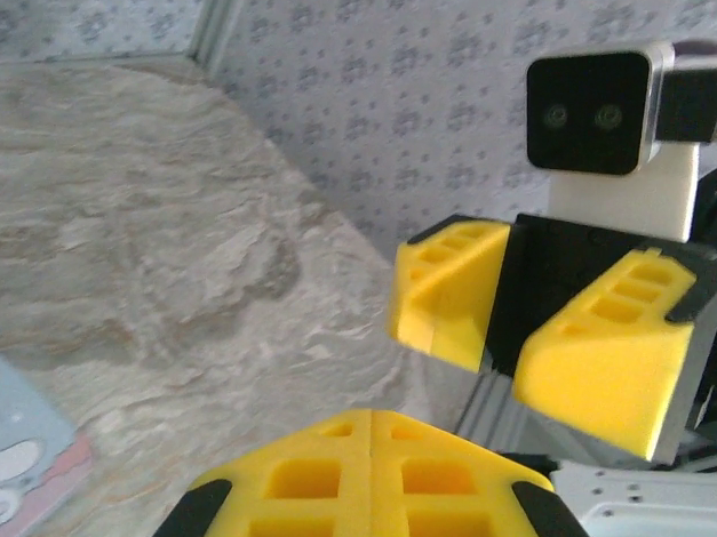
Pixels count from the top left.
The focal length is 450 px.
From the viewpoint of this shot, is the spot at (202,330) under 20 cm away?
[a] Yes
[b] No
b

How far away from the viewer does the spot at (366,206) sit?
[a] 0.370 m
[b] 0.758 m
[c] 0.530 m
b

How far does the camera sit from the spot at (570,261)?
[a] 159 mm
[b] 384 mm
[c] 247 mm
a

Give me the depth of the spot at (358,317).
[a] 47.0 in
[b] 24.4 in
b

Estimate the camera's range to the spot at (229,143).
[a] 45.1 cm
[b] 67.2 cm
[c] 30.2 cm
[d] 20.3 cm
b

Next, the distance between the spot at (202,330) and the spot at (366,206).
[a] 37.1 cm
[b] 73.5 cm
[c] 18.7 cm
a

